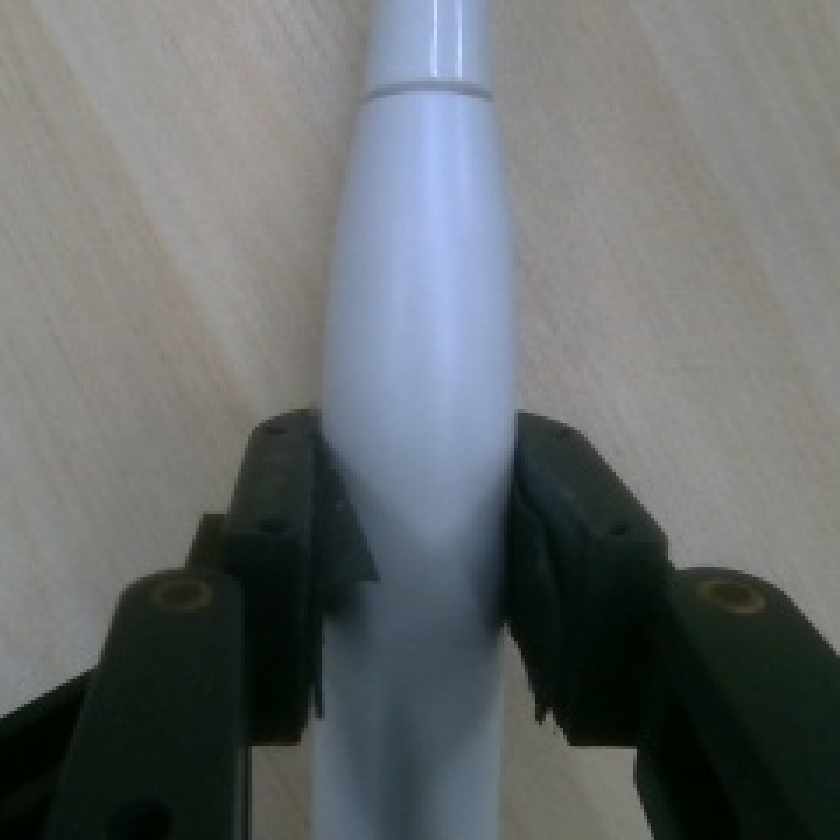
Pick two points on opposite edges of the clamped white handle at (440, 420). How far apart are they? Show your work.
Real size ≈ 2.2 cm
Edge pixels: (322, 418), (511, 422)
Apparent size = sqrt((511 - 322)^2 + (422 - 418)^2) = 189 px
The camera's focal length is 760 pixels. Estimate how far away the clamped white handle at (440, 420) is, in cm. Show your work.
Depth = focal length * real size / apparent size = 760 * 2.2 / 189 = 8.8 cm
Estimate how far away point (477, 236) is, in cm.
8.8
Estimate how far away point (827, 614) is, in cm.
12.5
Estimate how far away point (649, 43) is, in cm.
11.8
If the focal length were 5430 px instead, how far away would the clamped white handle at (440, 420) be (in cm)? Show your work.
Depth = focal length * real size / apparent size = 5430 * 2.2 / 189 = 63.2 cm
